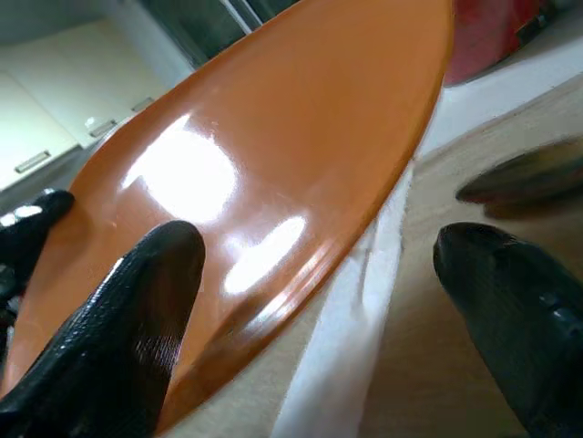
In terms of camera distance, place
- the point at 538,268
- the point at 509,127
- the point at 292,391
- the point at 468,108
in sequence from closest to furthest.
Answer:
the point at 538,268 < the point at 292,391 < the point at 509,127 < the point at 468,108

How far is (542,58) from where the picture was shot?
10.70 inches

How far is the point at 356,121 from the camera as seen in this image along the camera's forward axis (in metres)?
0.115

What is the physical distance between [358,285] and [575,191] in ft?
0.337

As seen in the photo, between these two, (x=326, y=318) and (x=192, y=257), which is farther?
(x=326, y=318)

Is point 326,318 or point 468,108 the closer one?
point 326,318

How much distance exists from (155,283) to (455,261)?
6.8cm

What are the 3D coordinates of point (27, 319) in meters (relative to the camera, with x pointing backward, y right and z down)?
(-0.178, -0.127, 0.050)

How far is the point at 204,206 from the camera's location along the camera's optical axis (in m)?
0.156

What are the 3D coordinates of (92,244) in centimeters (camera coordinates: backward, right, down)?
(-20.0, -10.7, 1.6)

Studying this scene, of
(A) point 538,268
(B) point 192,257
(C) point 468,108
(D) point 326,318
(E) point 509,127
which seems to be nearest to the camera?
(A) point 538,268

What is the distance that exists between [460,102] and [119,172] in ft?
0.903

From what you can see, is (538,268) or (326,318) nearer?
(538,268)

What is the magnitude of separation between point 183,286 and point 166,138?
157mm

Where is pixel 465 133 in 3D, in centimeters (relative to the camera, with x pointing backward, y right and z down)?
(-25.6, 12.3, -5.7)

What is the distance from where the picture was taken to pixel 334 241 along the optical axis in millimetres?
95

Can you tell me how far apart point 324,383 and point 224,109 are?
0.138m

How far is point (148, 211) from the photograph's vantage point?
0.618ft

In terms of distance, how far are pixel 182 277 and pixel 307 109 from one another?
0.083 m

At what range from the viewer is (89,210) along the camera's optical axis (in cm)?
22.2

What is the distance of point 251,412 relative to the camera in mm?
173

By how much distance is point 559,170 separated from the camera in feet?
0.503

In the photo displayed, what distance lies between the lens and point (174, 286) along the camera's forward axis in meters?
0.080
